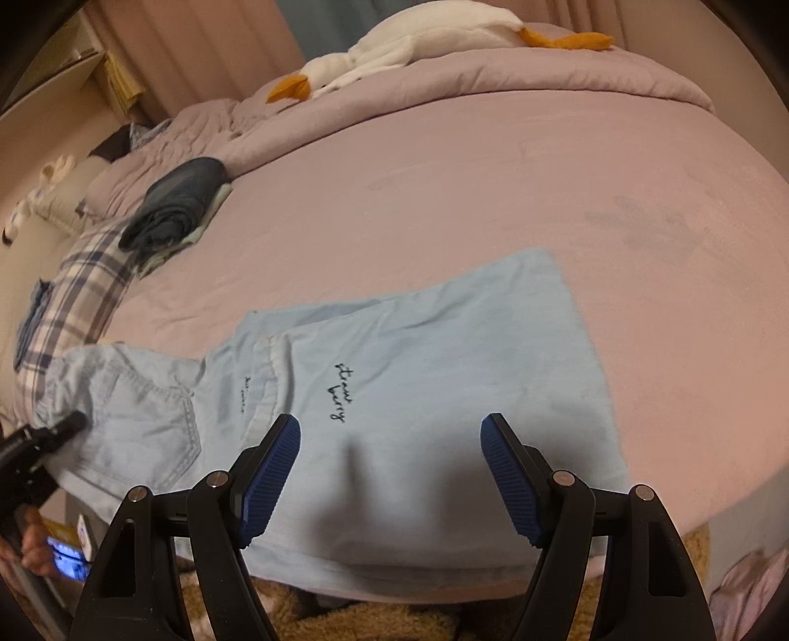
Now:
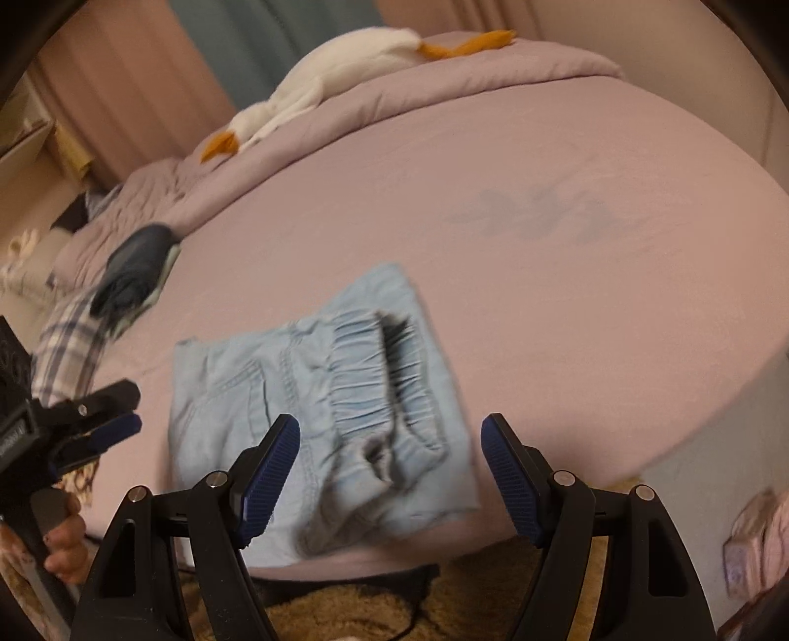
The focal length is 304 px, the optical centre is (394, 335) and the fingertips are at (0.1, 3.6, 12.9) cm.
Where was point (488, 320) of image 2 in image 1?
[643, 343]
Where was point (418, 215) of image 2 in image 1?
[550, 204]
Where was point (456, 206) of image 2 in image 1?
[591, 205]
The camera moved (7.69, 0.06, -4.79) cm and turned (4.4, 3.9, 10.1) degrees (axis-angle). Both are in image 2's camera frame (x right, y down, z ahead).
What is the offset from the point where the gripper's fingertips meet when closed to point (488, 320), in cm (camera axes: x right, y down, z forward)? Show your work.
In image 1: (643, 343)
Lens distortion: too large to triangulate
Estimated depth ≈ 19.5 cm
Right of the camera ≈ 6.3 cm
Down from the camera ≈ -1.0 cm
From the fingertips = (right, down, depth) − fingertips = (6.3, -1.0, 19.5) − (0.1, 3.6, 12.9) = (6.2, -4.6, 6.6) cm
Is that point where the fingertips would close? no
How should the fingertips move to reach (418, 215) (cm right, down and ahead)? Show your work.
In image 1: (550, 204)
Lens distortion: too large to triangulate
Estimated depth ≈ 28.2 cm
Right of the camera ≈ 2.4 cm
Down from the camera ≈ -11.8 cm
From the fingertips = (right, down, depth) − fingertips = (2.4, -11.8, 28.2) − (0.1, 3.6, 12.9) = (2.3, -15.4, 15.3) cm
Is that point where the fingertips would close? no
